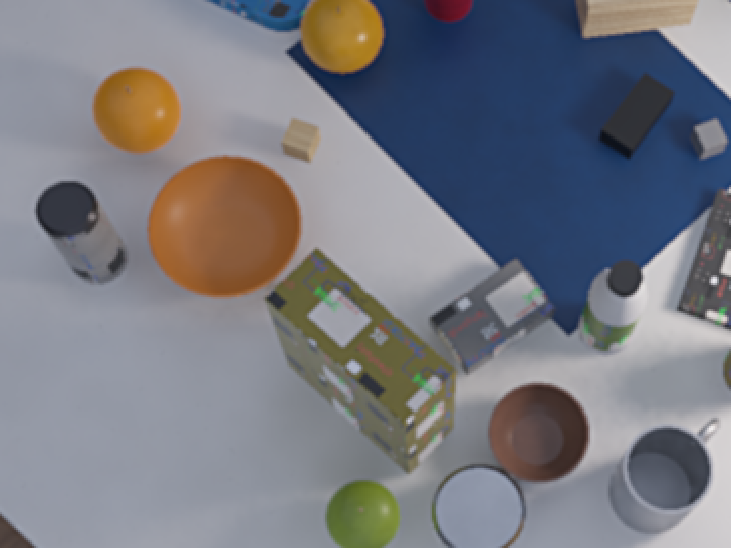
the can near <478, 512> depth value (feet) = 4.2
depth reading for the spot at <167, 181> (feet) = 4.5
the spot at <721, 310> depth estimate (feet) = 4.4
